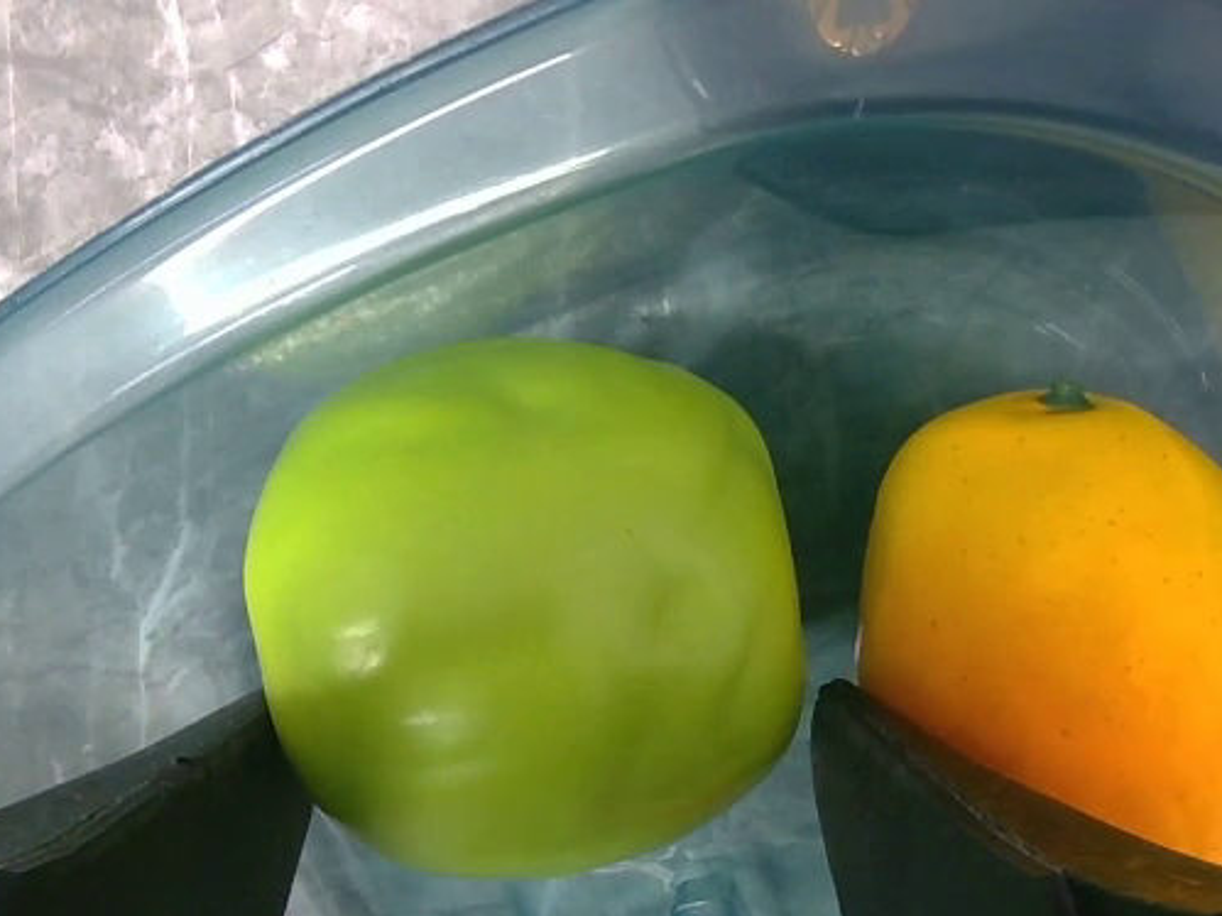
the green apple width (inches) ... 2.6
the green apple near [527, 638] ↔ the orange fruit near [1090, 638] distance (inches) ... 2.5
